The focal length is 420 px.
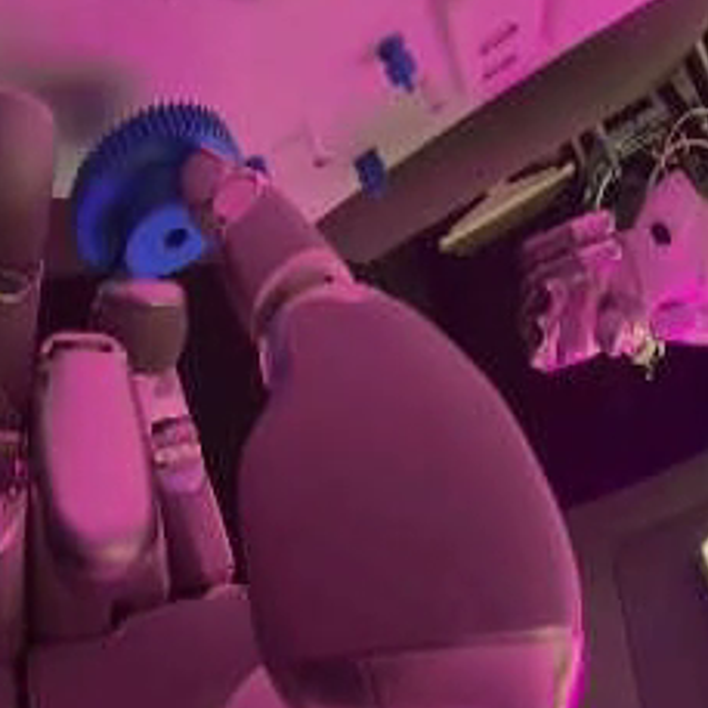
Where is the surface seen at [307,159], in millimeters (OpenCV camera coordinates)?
(-26, -97, 250)

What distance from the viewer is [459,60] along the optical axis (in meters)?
0.206

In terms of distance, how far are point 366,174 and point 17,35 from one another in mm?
237

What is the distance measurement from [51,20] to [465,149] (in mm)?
383

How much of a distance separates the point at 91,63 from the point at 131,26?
0.016m

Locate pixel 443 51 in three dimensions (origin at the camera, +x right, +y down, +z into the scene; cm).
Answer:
(5.4, -12.8, 20.5)

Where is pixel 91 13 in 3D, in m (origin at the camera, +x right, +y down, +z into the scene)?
(-0.066, -0.076, 0.083)

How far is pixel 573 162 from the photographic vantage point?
153.0 cm

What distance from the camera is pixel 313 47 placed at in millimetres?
153

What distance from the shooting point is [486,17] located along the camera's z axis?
17.5 centimetres

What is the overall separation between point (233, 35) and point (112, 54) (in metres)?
0.042

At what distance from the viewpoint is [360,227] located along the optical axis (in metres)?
0.485

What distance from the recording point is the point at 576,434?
2639 mm

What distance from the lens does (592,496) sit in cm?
262.1

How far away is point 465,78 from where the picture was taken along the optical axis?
9.03 inches

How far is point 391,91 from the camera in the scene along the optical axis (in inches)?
8.64

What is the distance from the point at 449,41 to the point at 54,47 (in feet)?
0.584
